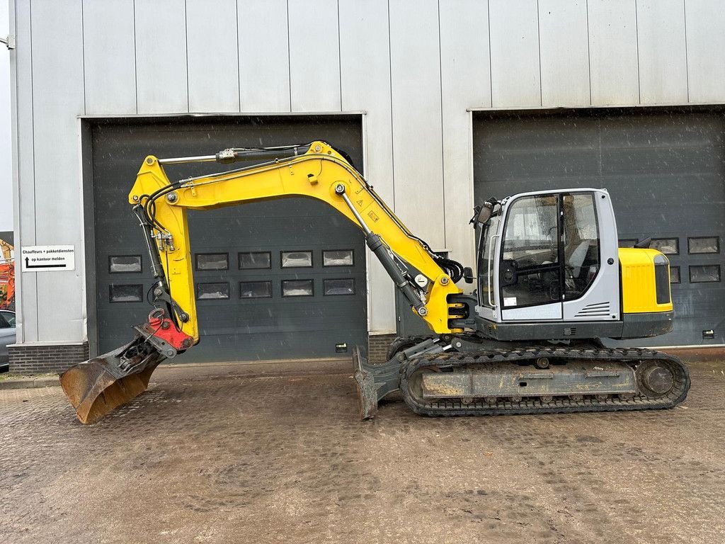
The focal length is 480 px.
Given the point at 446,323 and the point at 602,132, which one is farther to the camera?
the point at 602,132

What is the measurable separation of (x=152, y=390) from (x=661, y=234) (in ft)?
31.6

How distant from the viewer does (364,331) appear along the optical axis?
9.33 meters

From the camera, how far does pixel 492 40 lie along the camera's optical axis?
888cm

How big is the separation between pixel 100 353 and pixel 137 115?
454cm

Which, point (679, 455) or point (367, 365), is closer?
point (679, 455)

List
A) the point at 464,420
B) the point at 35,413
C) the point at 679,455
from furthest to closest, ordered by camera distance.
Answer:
the point at 35,413 → the point at 464,420 → the point at 679,455

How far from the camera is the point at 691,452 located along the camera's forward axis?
14.2 ft

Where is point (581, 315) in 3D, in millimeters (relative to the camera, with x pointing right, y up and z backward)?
(2493, -495, -5449)

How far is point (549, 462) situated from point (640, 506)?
2.76 ft

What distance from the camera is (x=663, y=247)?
9.37 metres

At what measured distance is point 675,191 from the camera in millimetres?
9383

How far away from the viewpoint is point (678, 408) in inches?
221

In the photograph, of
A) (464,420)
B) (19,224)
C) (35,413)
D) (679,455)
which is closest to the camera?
(679,455)

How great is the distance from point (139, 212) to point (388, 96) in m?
5.09

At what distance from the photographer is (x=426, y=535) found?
3.07m

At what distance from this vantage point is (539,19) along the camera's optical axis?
890cm

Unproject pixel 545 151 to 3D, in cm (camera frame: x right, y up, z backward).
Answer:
(358, 235, -937)

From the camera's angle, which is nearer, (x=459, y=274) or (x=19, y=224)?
(x=459, y=274)

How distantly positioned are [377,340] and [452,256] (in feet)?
6.75

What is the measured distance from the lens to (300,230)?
9367 mm

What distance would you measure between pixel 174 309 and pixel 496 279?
3.88 m

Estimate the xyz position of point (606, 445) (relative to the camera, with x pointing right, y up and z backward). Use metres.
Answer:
(2.28, -1.62, -4.48)
